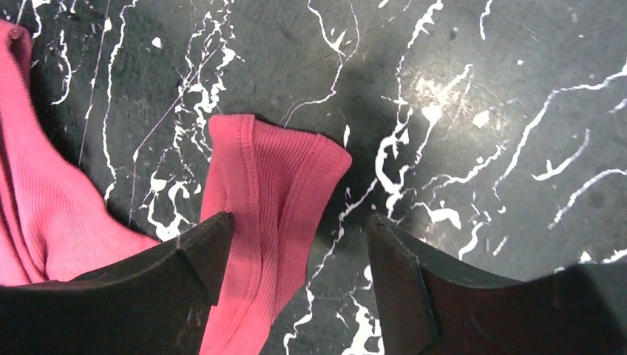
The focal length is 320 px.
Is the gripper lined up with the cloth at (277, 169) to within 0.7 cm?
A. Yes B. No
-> B. No
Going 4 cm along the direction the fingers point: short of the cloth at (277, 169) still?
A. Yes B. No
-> B. No
